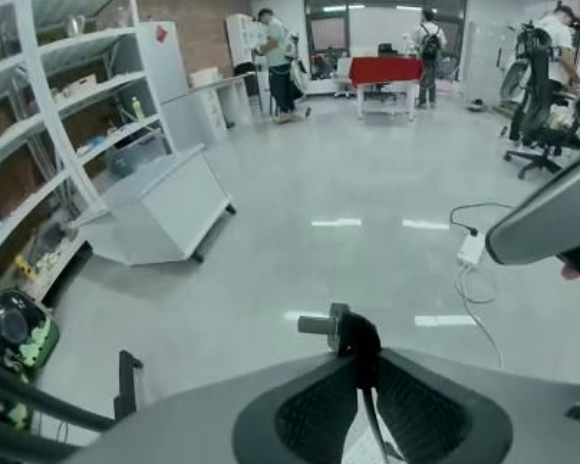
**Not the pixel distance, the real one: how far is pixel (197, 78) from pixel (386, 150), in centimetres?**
276.4 centimetres.

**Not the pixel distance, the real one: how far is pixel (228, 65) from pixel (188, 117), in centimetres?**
209.1 centimetres.

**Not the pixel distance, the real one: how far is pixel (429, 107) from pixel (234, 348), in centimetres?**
426.6 centimetres.

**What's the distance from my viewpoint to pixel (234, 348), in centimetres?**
72.0 centimetres.

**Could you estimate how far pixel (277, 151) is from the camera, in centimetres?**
209.2 centimetres.

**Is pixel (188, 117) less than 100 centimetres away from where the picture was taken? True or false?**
False.

